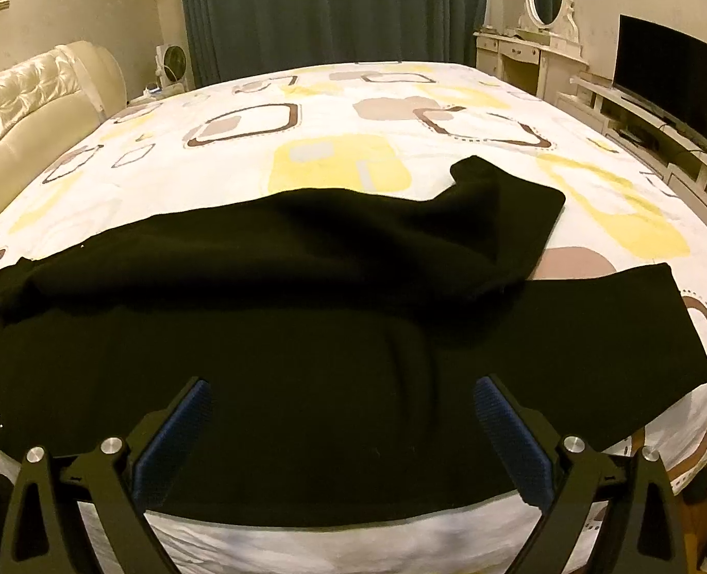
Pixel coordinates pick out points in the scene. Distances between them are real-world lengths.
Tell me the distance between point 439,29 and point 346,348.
321.5 cm
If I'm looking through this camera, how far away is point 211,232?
27.7 cm
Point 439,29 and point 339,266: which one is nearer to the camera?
point 339,266
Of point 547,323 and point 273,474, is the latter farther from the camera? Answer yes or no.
no
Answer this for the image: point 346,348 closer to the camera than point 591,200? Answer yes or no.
yes
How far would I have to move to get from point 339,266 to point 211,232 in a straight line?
14.1 cm
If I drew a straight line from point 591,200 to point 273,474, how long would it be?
46.2 cm
